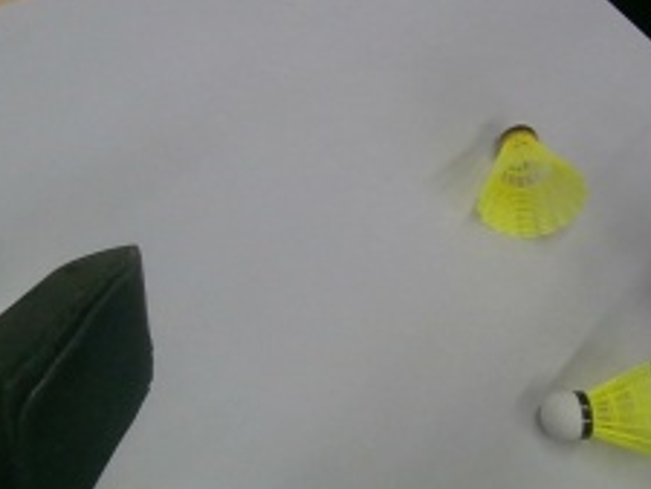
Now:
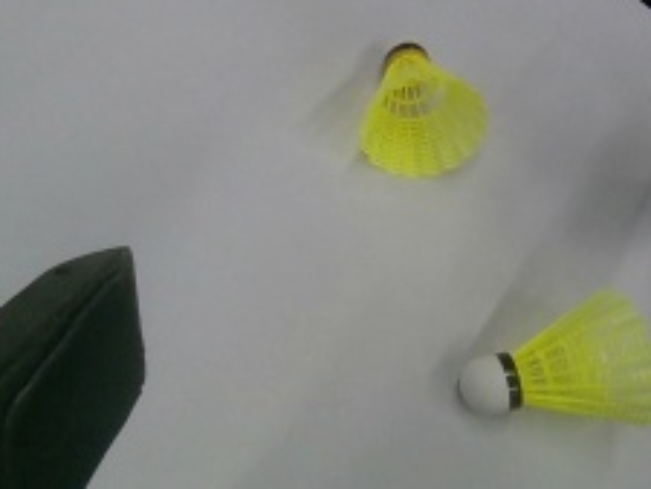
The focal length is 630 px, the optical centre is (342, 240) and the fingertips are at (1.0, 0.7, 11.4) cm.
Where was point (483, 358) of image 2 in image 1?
[562, 393]
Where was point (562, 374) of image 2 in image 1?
[628, 415]
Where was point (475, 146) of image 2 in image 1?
[571, 217]
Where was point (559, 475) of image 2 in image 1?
out of view
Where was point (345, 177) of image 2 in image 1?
[457, 231]
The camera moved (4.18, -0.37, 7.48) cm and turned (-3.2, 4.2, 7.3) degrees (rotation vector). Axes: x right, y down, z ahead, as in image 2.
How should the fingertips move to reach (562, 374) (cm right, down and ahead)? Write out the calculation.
In image 1: (628, 415)
Lens distortion: small
Corrected for the turn = (628, 415) rotated by (3.2, -4.2, -7.3) degrees = (588, 340)
Shift in y = 340 - 374 = -34 px
Pixels from centre = 340 - 240 = 100 px
Depth = (focal length * move down - pixels from centre * move ahead) / shift = (630 * (-0.37) - 100 * 7.48) / (-34) = (-233.1 - 748) / (-34) = -981.1 / (-34) = 28.9 cm
Right of the camera = (x - centre x) * depth / focal length = (562 - 342) * 28.9 / 630 = 10.1 cm
Down from the camera = (y - centre y) * depth / focal length = (374 - 240) * 28.9 / 630 = 6.1 cm
From the fingertips = (right, down, depth) - fingertips = (10.1, 6.1, 28.9) - (1.0, 0.7, 11.4) = (9.1, 5.4, 17.5) cm
If I closed now, would that point be between the fingertips? no
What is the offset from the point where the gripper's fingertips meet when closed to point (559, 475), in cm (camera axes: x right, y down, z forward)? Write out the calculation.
In image 1: out of view, so can't triangulate
Estimated depth ≈ 29.7 cm
Right of the camera = (x - centre x) * depth / focal length = (559 - 342) * 29.7 / 630 = 10.2 cm
Down from the camera = (y - centre y) * depth / focal length = (475 - 240) * 29.7 / 630 = 11.1 cm
From the fingertips = (right, down, depth) - fingertips = (10.2, 11.1, 29.7) - (1.0, 0.7, 11.4) = (9.2, 10.4, 18.3) cm
If I closed now, would that point be between the fingertips? no
